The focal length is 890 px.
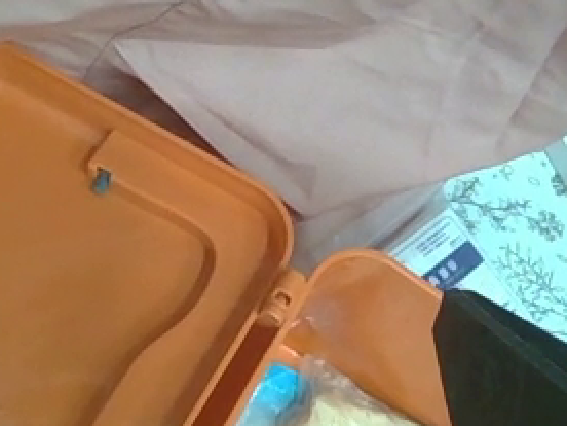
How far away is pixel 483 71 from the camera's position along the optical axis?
36.1 cm

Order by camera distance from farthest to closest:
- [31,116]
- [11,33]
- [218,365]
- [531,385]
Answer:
[31,116], [218,365], [11,33], [531,385]

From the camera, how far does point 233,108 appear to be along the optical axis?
0.35 meters

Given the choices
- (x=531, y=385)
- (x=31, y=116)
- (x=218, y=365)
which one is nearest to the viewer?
(x=531, y=385)

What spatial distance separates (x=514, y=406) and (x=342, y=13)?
19.7 centimetres

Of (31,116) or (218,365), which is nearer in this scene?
(218,365)

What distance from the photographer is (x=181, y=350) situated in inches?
12.09

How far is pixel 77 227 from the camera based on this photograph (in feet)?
1.07

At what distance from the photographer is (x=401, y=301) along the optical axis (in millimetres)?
342

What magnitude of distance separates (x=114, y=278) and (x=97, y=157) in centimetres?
4.8

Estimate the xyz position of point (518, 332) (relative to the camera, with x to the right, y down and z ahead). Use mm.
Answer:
(31, 16, 122)

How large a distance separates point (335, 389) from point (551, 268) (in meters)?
0.15

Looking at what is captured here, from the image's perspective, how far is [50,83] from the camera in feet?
1.10

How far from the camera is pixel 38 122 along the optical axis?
34.0 centimetres

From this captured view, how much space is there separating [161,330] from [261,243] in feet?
0.16

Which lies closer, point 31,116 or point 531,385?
point 531,385

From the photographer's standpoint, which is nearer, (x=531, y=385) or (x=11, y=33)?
(x=531, y=385)

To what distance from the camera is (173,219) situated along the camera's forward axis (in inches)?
13.01

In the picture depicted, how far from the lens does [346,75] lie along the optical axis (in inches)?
14.05

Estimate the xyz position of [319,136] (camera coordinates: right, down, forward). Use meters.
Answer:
(0.014, -0.032, 0.369)

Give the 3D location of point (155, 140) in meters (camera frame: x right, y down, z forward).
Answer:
(-0.049, -0.027, 0.330)

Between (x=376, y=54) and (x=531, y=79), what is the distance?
63mm

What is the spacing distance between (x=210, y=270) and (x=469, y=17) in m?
0.14
